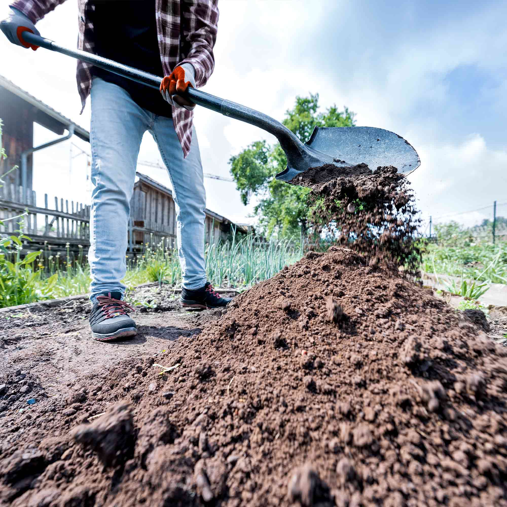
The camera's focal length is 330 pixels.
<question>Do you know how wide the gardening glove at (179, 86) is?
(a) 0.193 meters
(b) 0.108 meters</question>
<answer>b</answer>
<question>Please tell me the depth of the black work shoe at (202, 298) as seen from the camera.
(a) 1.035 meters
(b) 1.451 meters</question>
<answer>b</answer>
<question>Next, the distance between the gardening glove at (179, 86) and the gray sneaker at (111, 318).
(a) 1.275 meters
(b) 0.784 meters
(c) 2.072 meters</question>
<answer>b</answer>
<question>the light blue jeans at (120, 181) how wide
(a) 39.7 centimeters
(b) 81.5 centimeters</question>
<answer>a</answer>
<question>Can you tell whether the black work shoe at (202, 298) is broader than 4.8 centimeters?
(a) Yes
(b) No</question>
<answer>a</answer>
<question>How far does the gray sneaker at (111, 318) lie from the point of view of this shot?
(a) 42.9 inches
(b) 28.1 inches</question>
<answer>a</answer>
